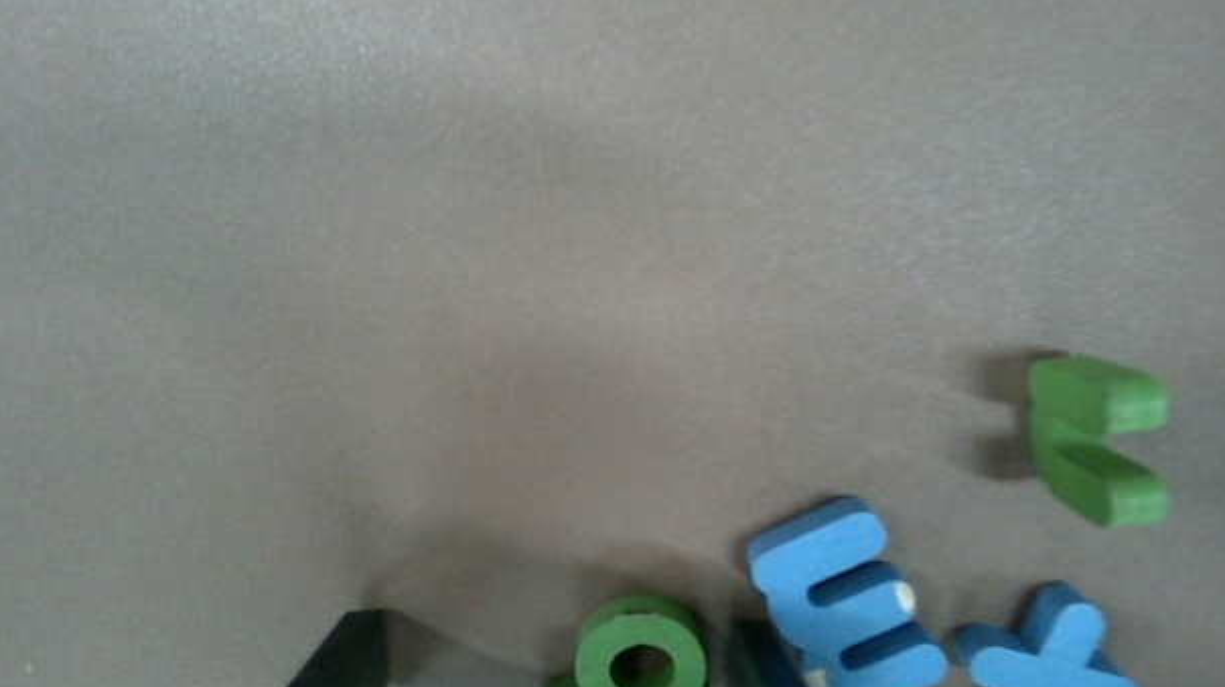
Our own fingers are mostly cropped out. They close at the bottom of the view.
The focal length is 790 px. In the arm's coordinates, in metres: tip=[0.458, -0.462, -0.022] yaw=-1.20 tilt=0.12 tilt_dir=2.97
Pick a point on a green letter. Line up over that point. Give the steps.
Green letter: pixel (633, 665)
Spot straight below the gripper: (555, 674)
Offset right in the image ~ 0.017 m
Offset up in the image ~ 0.011 m
Image right, in the arm's axes = (cos(yaw), sin(yaw)) = (cos(-1.20), sin(-1.20)) = (0.362, -0.932)
Image up, in the arm's axes = (-sin(yaw), cos(yaw)) = (0.932, 0.362)
Move = offset right * image right + offset up * image up = 0.017 * (0.362, -0.932) + 0.011 * (0.932, 0.362) = (0.016, -0.012) m
Target = tip + move = (0.458, -0.462) + (0.016, -0.012) = (0.474, -0.474) m
Length of the move = sqrt(0.016**2 + (-0.012)**2) = 0.02000 m
Already lined up (within 0.02 m)? 0.02000 >= 0.02, so no
